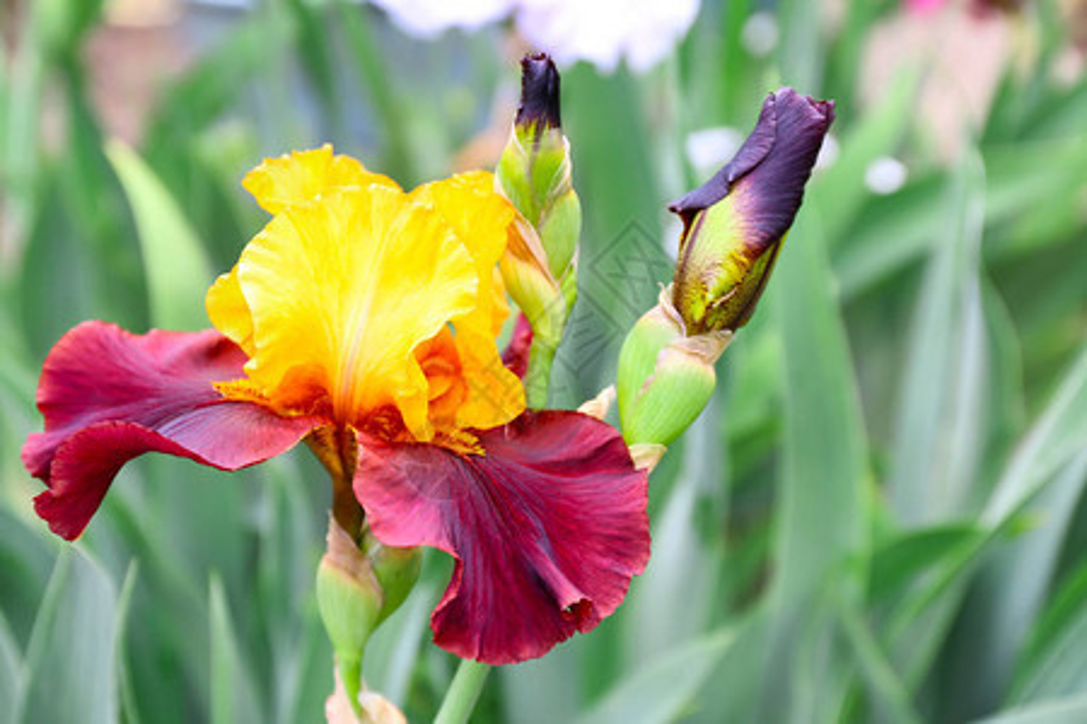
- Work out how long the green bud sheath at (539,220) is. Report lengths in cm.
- 6.9 cm
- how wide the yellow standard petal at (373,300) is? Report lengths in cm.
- 5.9 cm
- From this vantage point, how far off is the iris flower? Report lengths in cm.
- 32.6 cm
